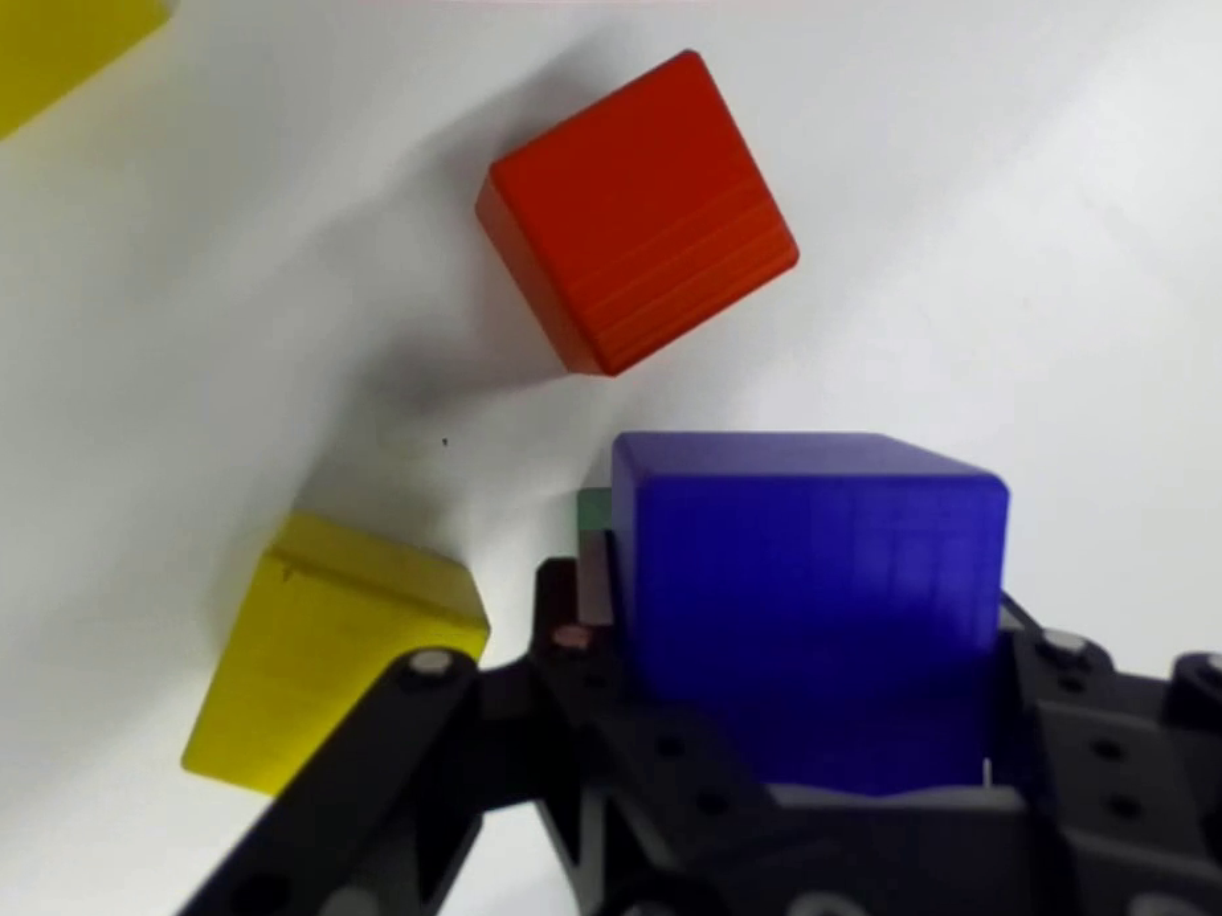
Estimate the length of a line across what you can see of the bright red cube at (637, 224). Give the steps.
Physical span ≈ 4.9 cm
Edge pixels: (574, 115), (697, 325)
Span in pixels = √((697 − 574)² + (325 − 115)²) = 243 px
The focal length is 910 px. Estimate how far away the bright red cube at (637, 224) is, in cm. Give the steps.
Distance = focal length × physical span ÷ span in pixels = 910 × 4.9 ÷ 243 = 18.3 cm
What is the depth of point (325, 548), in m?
0.20
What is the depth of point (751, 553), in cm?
12.1
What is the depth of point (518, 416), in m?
0.23
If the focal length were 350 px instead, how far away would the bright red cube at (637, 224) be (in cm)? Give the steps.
Distance = focal length × physical span ÷ span in pixels = 350 × 4.9 ÷ 243 = 7.1 cm
